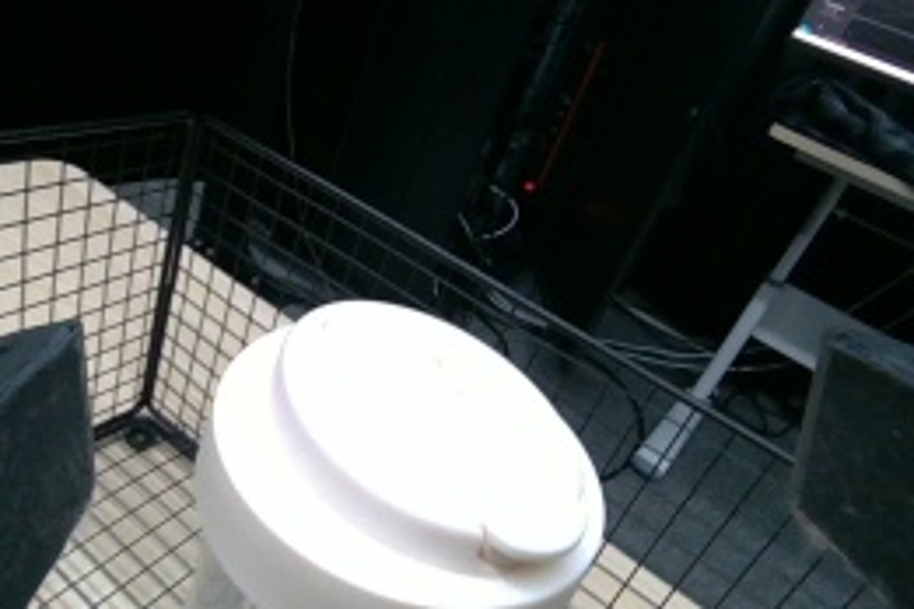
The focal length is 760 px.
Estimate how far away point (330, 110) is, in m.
1.67
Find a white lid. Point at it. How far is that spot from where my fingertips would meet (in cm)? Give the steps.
Where the fingertips would meet: at (426, 338), depth ≈ 11.2 cm
White lid: at (407, 481), depth ≈ 13.7 cm
Ahead = object depth − fingertip depth = 13.7 − 11.2 = 2.5 cm
Right of the fingertips ≈ -0.1 cm
Down from the fingertips ≈ 2.7 cm
Total distance = √(ahead² + right² + down²) = √(2.5² + (-0.1)² + 2.7²) = 3.7 cm
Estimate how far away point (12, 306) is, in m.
0.43
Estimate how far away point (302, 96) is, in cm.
160.3
